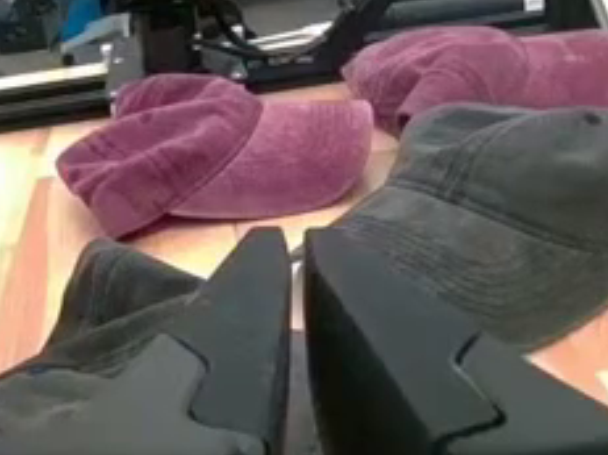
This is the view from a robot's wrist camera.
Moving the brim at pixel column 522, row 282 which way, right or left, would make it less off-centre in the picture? left
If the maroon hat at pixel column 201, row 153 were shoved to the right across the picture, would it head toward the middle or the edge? the middle
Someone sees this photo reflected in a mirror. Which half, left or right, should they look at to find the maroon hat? right
